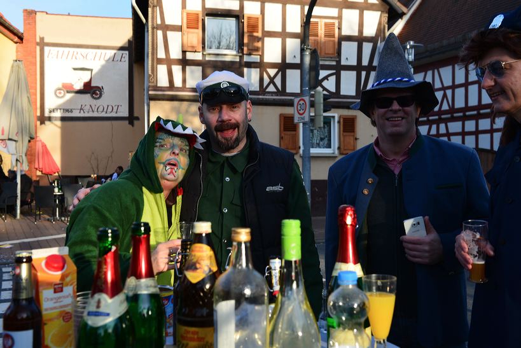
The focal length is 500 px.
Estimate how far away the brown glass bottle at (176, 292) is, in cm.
156.2
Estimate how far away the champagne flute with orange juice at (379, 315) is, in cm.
132.4
